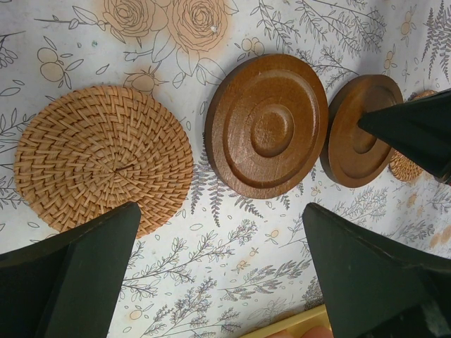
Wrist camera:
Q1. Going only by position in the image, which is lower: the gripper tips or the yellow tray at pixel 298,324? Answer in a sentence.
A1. In the image, the yellow tray at pixel 298,324 appears lower than the gripper tips.

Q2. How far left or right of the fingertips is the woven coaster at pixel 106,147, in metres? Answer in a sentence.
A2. The side-to-side move that centers the gripper on the woven coaster at pixel 106,147 is 0.066 meters left.

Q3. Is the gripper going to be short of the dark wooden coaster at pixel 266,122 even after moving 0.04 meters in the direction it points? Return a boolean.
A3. True

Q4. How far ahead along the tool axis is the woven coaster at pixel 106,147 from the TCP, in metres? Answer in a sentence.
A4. The fingertips would draw level with the woven coaster at pixel 106,147 after a forward move of 0.031 meters.

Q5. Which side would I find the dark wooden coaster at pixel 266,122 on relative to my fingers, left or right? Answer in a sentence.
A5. The lateral correction needed for the dark wooden coaster at pixel 266,122 is to the right.

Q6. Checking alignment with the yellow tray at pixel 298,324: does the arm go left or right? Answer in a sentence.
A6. Relative to the end effector, the yellow tray at pixel 298,324 falls on the right.

